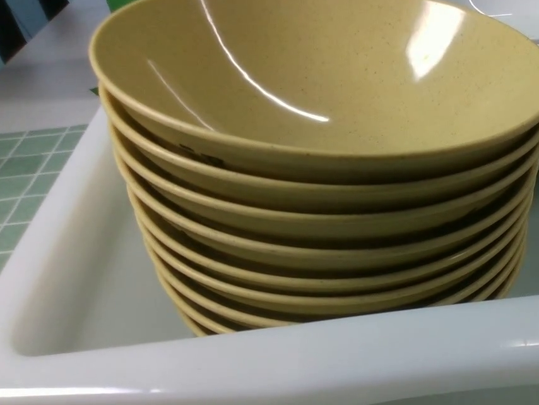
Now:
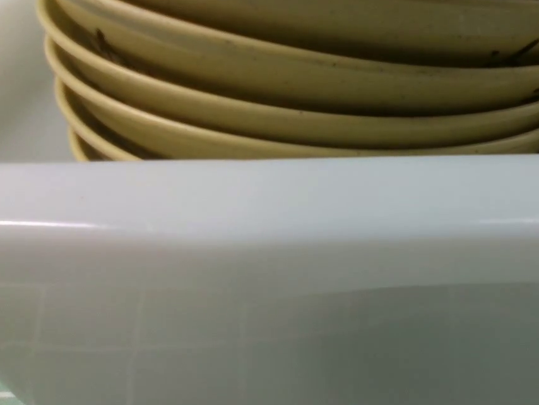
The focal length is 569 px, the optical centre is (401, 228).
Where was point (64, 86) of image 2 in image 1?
[163, 261]
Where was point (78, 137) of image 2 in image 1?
[175, 290]
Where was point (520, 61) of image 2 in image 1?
[463, 220]
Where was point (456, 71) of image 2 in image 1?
[418, 244]
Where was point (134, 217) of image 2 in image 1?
[233, 380]
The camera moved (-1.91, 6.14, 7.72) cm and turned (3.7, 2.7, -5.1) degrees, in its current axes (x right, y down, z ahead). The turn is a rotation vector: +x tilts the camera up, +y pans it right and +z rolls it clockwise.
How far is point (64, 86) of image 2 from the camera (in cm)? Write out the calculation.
Same point in image 1: (163, 261)
Lens distortion: small
With the camera's turn undone = (163, 261) rotated by (-3.7, -2.7, 5.1) degrees = (126, 276)
Parallax in y = 276 - 86 = 190 px
Pixels from centre = 276 - 228 = 48 px
Depth = (focal length * move down - pixels from centre * move ahead) / parallax = (569 * 6.14 - 48 * 7.72) / 190 = (3493.66 - 370.56) / 190 = 3123.1 / 190 = 16.4 cm
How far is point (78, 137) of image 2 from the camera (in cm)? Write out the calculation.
Same point in image 1: (175, 290)
Lens distortion: small
With the camera's turn undone = (175, 290) rotated by (-3.7, -2.7, 5.1) degrees = (135, 307)
Parallax in y = 307 - 137 = 170 px
Pixels from centre = 307 - 228 = 79 px
Depth = (focal length * move down - pixels from centre * move ahead) / parallax = (569 * 6.14 - 79 * 7.72) / 170 = (3493.66 - 609.88) / 170 = 2883.78 / 170 = 17.0 cm
